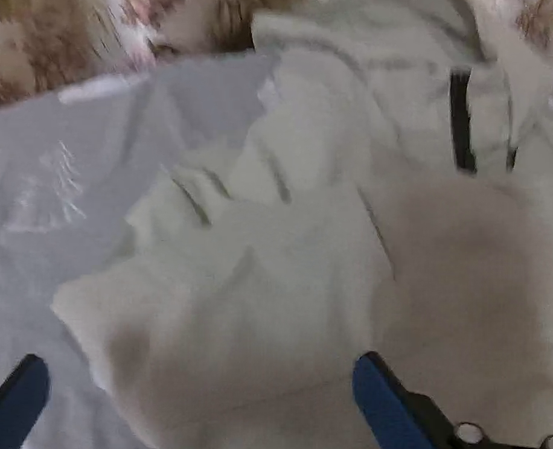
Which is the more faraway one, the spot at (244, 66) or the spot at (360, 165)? spot at (244, 66)
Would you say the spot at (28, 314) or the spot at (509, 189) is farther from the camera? spot at (509, 189)
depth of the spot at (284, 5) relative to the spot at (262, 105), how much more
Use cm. 14.0
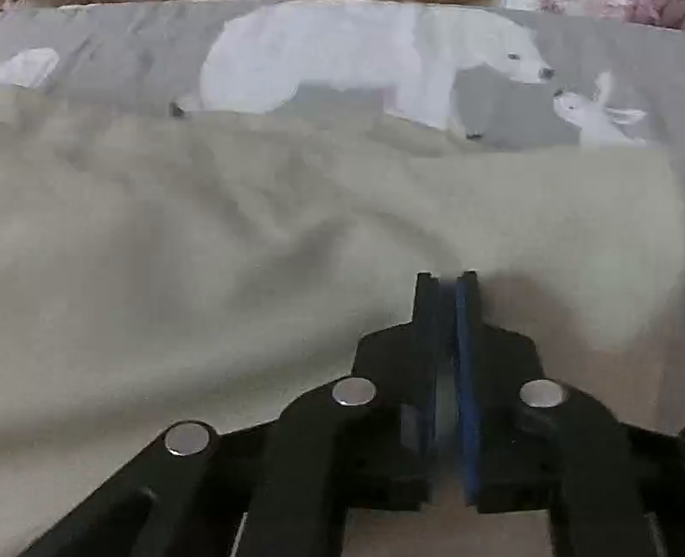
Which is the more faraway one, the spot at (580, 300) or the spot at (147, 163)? spot at (147, 163)
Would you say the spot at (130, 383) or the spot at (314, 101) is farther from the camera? spot at (314, 101)
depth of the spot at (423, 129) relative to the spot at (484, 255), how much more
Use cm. 5.6
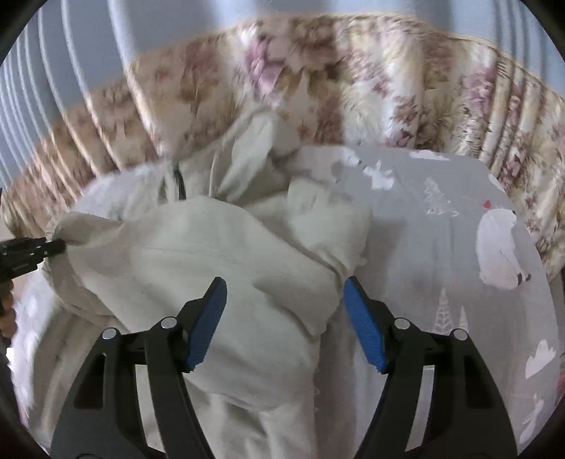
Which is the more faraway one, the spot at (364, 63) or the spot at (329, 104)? spot at (329, 104)
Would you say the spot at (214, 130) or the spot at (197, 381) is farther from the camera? spot at (214, 130)
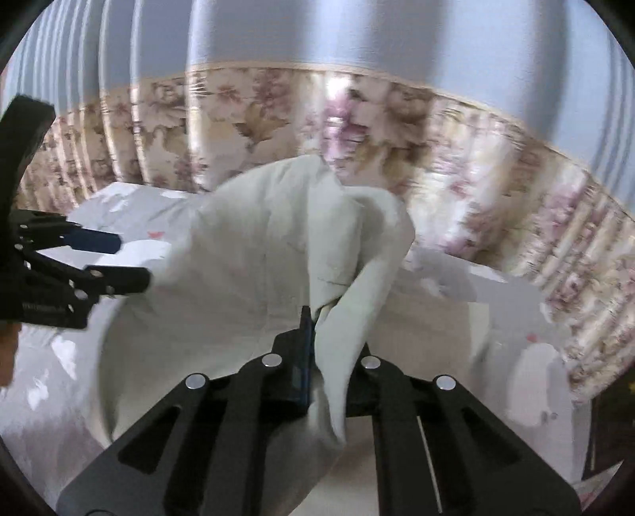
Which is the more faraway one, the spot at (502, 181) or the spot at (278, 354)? spot at (502, 181)
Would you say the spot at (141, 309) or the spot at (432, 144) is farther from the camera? spot at (432, 144)
